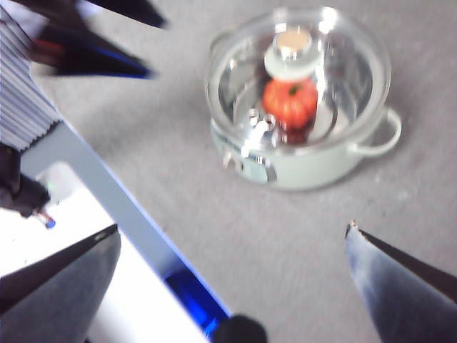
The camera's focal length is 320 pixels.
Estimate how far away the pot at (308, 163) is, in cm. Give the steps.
Actual size ≈ 22.9 cm
Edge pixels: (210, 115), (391, 80)
Size in pixels = √((391 - 210)² + (115 - 80)²) = 184 px
Depth = focal length × actual size / size in pixels = 320 × 22.9 / 184 = 39.8 cm
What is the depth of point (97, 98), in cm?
65.9
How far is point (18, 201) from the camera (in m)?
0.508
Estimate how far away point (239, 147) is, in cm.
41.0
